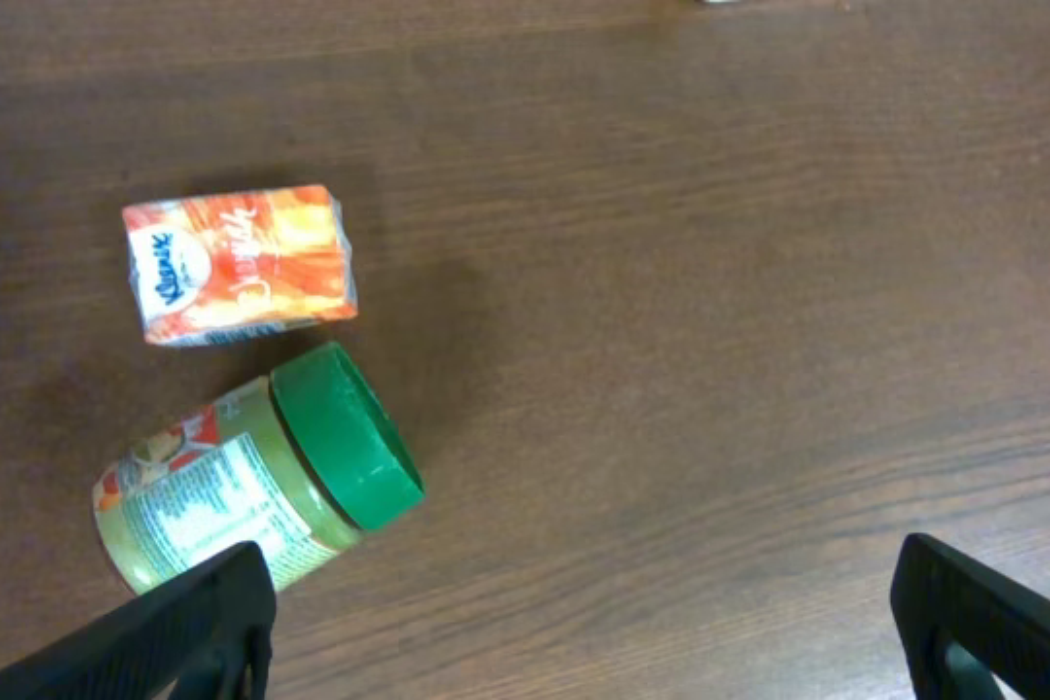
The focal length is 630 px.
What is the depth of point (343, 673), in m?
0.244
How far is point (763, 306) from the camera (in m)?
0.299
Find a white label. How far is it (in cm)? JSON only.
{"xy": [216, 506], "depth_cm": 18.5}
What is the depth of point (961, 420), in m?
0.307
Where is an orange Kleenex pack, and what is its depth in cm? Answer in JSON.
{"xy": [242, 255], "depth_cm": 23.9}
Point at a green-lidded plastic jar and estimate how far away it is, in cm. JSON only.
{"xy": [280, 469], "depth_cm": 19.0}
